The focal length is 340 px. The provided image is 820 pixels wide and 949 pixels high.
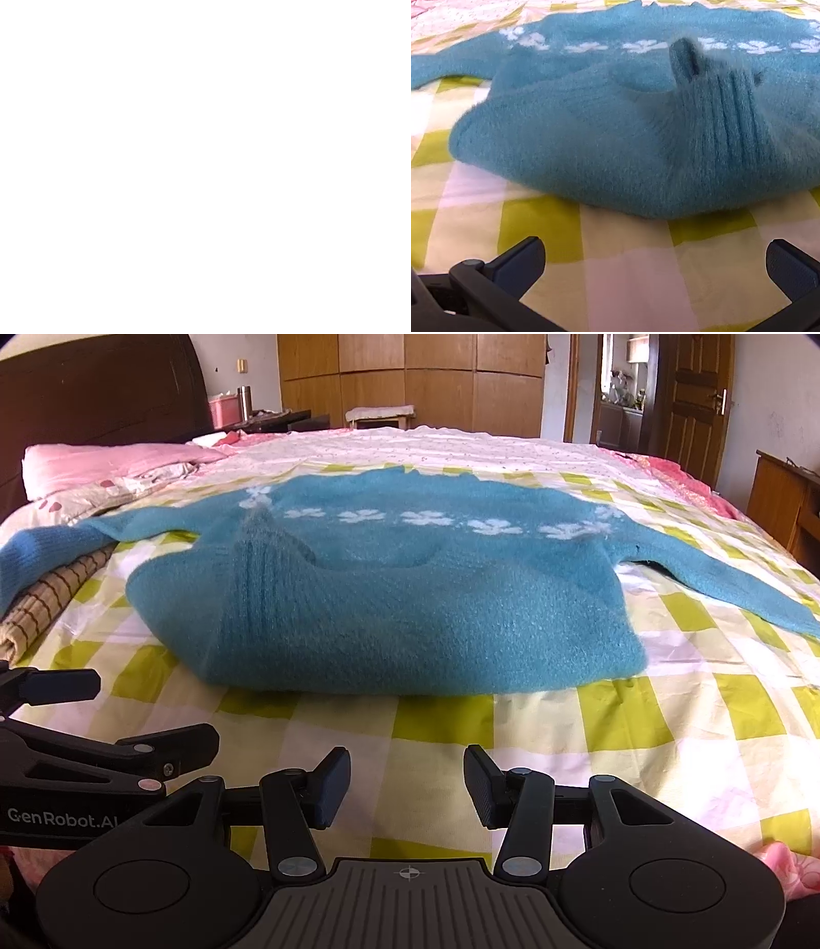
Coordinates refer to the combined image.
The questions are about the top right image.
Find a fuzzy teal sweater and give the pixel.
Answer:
(654, 129)

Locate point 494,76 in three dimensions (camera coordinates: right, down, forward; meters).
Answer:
(-0.140, -0.101, 0.361)

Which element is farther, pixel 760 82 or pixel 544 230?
pixel 760 82

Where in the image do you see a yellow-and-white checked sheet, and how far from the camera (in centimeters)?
[562,255], 19.8 centimeters

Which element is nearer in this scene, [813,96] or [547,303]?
[547,303]

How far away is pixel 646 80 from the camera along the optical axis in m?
0.317

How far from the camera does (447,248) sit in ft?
0.675

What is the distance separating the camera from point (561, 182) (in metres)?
0.218

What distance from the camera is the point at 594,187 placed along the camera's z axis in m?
0.212

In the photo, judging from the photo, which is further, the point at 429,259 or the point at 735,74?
the point at 429,259

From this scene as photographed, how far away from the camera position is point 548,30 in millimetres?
434

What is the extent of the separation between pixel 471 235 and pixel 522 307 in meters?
0.160

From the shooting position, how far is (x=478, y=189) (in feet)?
0.806

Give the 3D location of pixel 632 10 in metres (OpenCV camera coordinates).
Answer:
(0.022, -0.244, 0.495)

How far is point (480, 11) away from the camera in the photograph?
2.471 ft

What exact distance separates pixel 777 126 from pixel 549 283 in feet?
0.536

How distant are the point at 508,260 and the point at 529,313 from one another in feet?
0.147

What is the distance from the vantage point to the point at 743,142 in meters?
0.169

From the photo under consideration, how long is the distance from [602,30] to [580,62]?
0.122 metres
